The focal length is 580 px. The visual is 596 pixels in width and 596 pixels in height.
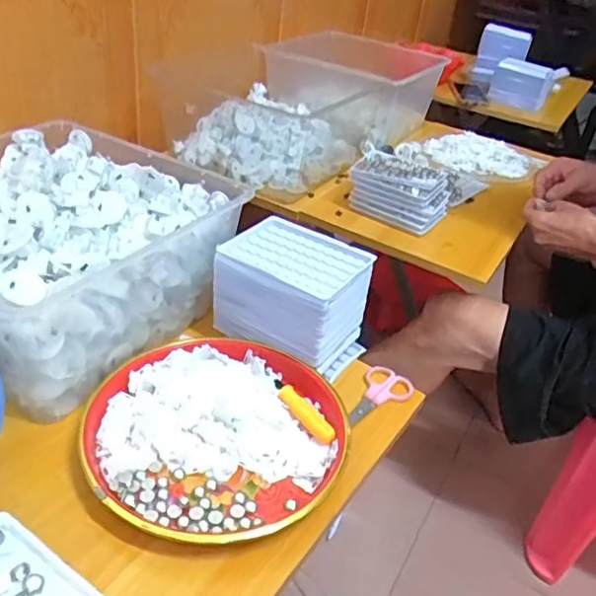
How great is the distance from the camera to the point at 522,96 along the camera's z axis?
145.2 cm

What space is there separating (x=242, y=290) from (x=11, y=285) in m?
0.21

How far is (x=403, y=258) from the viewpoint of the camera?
854 mm

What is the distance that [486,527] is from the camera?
3.439ft

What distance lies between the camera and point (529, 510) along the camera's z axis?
112.1 centimetres

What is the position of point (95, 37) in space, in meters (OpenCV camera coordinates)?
(-0.294, -0.377, 0.846)

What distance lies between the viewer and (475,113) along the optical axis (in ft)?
4.91

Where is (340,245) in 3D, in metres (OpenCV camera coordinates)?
(0.044, -0.054, 0.596)

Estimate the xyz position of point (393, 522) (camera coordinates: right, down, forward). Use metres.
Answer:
(0.169, 0.398, 1.035)

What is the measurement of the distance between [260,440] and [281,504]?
0.06 meters

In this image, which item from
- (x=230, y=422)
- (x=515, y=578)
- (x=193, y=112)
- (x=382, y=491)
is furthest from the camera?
(x=382, y=491)

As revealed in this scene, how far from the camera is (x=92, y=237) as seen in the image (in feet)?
1.72

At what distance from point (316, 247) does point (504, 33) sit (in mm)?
1103

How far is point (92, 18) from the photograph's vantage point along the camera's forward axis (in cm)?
82.2

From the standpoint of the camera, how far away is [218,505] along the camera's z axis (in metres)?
0.46

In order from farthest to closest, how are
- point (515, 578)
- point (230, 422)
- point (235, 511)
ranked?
point (515, 578) → point (230, 422) → point (235, 511)

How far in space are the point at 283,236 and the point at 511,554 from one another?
0.75m

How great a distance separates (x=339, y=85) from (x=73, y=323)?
0.76 metres

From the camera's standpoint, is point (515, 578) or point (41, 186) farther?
point (515, 578)

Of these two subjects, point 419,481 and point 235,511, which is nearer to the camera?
point 235,511

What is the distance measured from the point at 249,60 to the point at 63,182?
24.72 inches

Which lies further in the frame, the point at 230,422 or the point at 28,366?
the point at 230,422

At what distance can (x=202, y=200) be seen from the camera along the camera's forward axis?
0.61m
